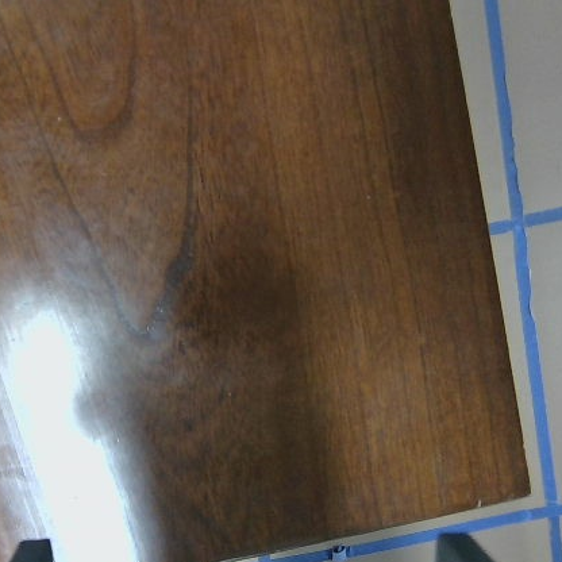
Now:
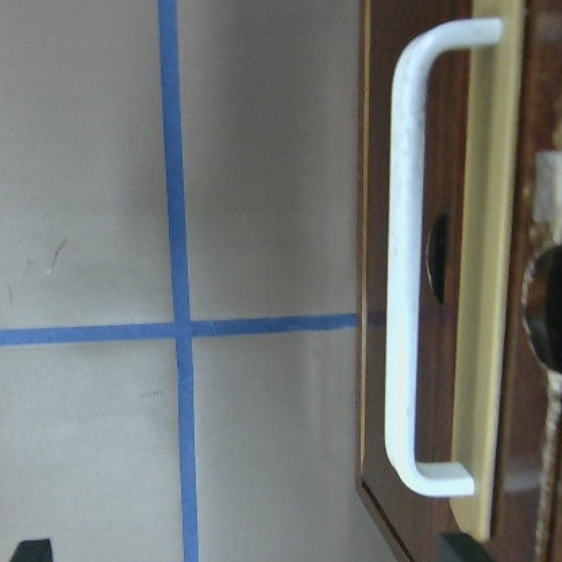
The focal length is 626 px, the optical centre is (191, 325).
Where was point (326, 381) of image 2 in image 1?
hidden
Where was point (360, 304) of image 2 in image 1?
hidden
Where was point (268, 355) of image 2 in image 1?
out of view
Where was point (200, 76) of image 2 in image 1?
out of view
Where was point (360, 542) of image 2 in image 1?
hidden
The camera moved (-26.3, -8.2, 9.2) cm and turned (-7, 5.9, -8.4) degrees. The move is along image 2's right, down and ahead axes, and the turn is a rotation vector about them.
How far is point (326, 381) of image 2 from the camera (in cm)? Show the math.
Same point in image 1: hidden, so can't triangulate
Depth by eye ~ 39.6 cm
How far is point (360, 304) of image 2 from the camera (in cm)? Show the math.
Same point in image 1: hidden, so can't triangulate
Depth by eye ~ 37.8 cm
